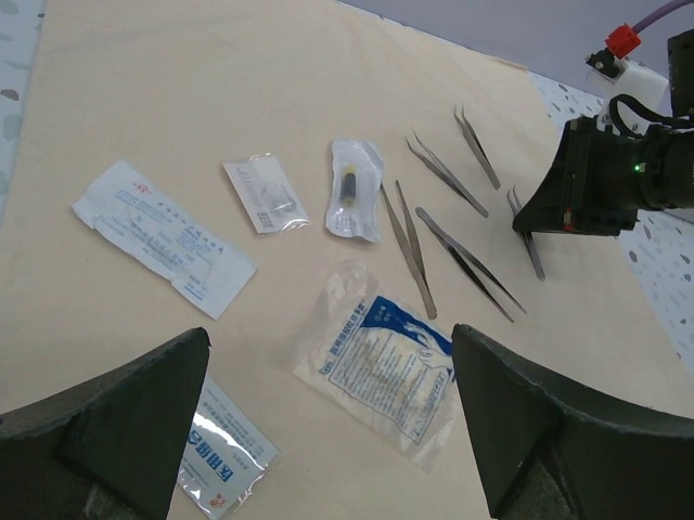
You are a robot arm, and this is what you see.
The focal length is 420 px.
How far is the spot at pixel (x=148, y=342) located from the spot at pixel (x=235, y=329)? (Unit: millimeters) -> I get 51 millimeters.
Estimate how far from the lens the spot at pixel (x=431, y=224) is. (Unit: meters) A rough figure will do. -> Roughly 0.39 meters.
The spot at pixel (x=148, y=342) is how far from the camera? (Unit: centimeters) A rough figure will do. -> The spot at pixel (x=148, y=342) sits about 24 centimeters away.
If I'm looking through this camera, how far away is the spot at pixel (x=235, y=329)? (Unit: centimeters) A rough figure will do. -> 27 centimeters.
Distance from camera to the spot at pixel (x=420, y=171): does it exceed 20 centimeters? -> Yes
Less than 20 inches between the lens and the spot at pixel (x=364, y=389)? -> Yes
